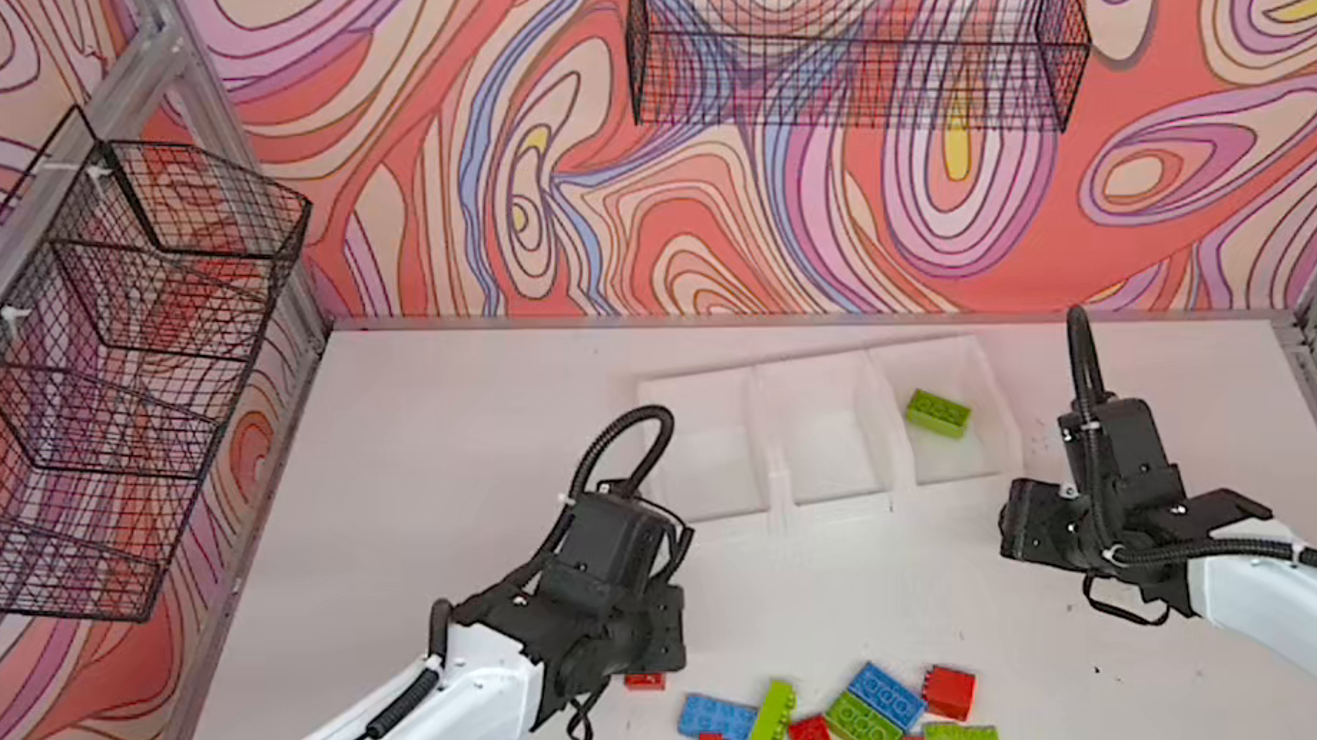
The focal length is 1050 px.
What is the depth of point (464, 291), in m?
1.25
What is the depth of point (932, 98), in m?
1.07
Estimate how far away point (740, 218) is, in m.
1.19
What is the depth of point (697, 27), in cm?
102.4
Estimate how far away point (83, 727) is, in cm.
85.7
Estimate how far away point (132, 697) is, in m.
0.94
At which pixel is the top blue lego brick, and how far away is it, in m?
(893, 700), 0.919 m
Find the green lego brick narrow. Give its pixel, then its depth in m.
(779, 696), 0.913 m
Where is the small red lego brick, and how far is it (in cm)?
(945, 690), 92.4 cm
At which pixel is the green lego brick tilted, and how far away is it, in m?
(876, 734), 0.895 m
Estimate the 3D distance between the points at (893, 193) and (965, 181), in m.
0.08
